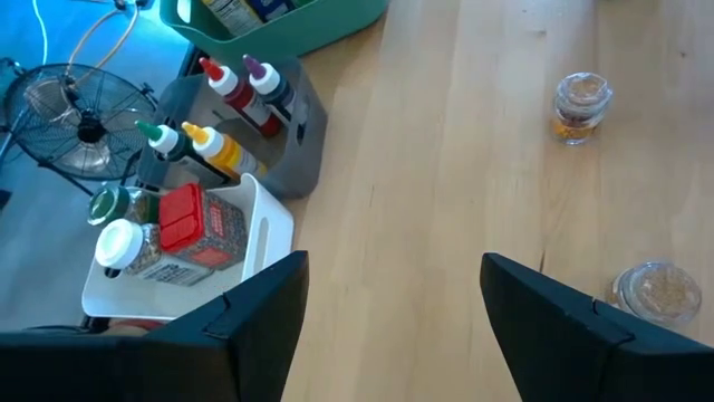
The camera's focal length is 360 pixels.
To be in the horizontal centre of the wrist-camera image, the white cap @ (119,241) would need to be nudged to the right.
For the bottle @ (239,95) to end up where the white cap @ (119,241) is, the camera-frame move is 8.0 centimetres left, 15.1 centimetres down and 7.6 centimetres back.
